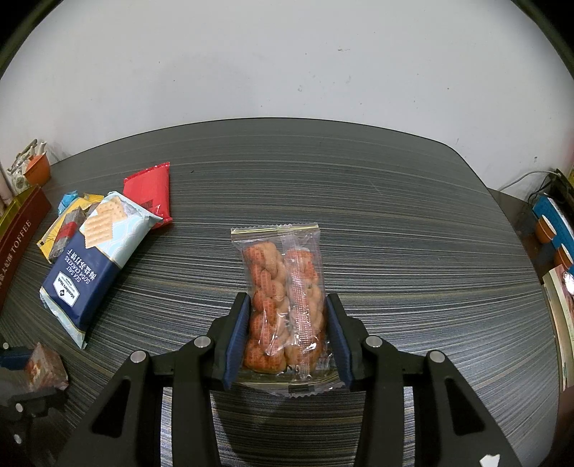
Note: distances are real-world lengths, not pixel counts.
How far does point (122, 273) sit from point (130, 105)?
0.38 m

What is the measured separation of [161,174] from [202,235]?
10.6 centimetres

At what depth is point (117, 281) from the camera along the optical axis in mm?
135

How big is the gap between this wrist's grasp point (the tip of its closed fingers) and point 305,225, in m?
0.06

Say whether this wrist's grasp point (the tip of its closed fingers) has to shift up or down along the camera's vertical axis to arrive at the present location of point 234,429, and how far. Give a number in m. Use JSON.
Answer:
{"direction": "down", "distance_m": 0.061}

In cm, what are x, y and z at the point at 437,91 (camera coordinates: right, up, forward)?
(26.6, 26.7, 24.8)

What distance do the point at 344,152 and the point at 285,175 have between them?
0.09 metres

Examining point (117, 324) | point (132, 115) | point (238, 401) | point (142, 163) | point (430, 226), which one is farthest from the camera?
point (132, 115)

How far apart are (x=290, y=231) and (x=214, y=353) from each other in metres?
0.09

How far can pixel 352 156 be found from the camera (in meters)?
0.24

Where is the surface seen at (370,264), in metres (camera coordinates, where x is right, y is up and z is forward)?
(0.060, -0.015, 0.148)

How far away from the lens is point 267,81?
0.28 meters

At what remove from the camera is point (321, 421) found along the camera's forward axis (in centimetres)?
8.7

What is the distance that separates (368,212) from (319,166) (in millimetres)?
79

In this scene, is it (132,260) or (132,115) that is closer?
(132,260)

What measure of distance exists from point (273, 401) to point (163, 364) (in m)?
0.06

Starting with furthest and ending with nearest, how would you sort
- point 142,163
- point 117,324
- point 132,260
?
point 142,163
point 132,260
point 117,324

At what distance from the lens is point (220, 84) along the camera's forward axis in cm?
28.5

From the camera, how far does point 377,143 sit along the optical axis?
0.890 ft

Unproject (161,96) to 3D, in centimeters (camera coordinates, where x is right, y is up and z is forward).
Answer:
(-22.8, 26.8, 29.1)

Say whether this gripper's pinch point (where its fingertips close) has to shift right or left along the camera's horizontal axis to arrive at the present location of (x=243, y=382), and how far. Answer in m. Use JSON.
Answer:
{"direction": "left", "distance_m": 0.023}

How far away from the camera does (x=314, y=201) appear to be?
189 millimetres

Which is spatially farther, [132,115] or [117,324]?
[132,115]

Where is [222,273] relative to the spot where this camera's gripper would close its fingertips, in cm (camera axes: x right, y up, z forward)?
(-4.4, 1.6, 1.4)

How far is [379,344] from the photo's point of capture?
7.6 centimetres

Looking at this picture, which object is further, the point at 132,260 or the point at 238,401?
the point at 132,260

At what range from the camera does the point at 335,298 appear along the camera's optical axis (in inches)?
4.50
